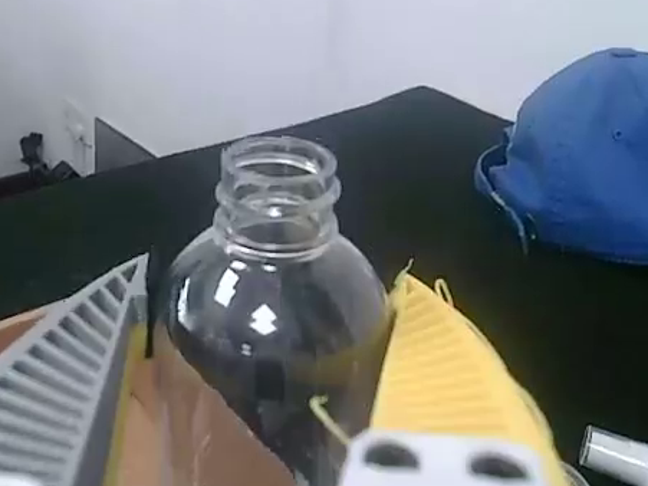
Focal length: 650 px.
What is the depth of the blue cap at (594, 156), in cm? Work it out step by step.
Real span ≈ 13.6 cm
Edges: (588, 254), (602, 50)
Apparent span = √((602 − 588)² + (254 − 50)²) = 204 px
Distance from the camera = focal length × real span ÷ apparent span = 650 × 13.6 ÷ 204 = 43.3 cm
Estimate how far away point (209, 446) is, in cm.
11.0
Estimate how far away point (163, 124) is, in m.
1.161
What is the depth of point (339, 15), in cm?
79.3
